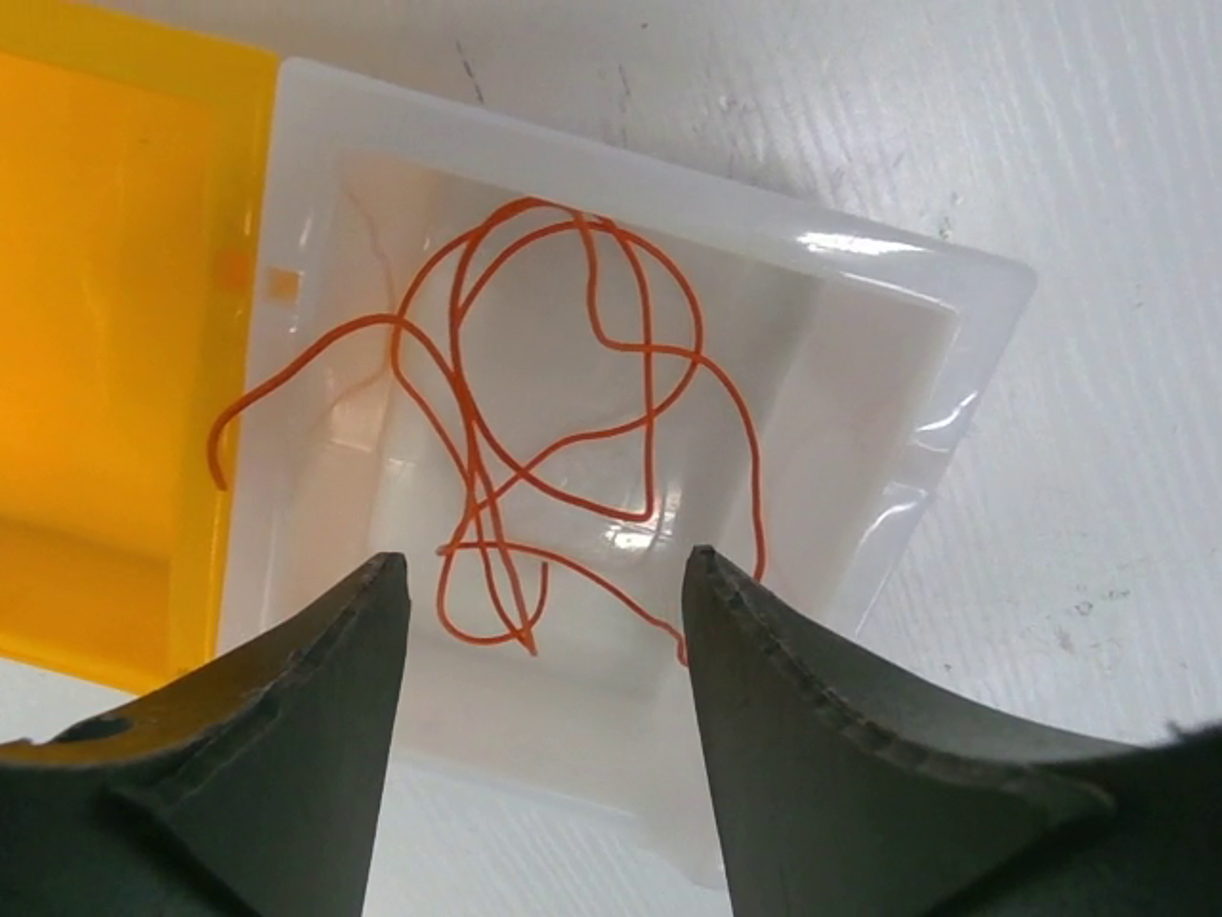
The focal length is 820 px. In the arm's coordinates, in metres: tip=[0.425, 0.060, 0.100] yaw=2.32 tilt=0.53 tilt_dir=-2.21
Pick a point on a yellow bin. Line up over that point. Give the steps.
Yellow bin: pixel (0, 151)
Going straight down, the gripper lands at: (570, 422)
Gap right in the image ≈ -0.146 m
Gap up in the image ≈ 0.069 m
Image right, in the arm's axes = (cos(yaw), sin(yaw)) = (cos(2.32), sin(2.32)) = (-0.681, 0.732)
Image up, in the arm's axes = (-sin(yaw), cos(yaw)) = (-0.732, -0.681)
Move = gap right × image right + gap up × image up = -0.146 × (-0.681, 0.732) + 0.069 × (-0.732, -0.681) = (0.049, -0.154) m
New position = tip + move = (0.425, 0.060) + (0.049, -0.154) = (0.474, -0.094) m
Distance to move = √(0.049² + (-0.154)²) = 0.162 m
Lined up before the move (within 0.02 m)? 0.162 ≥ 0.02, so no
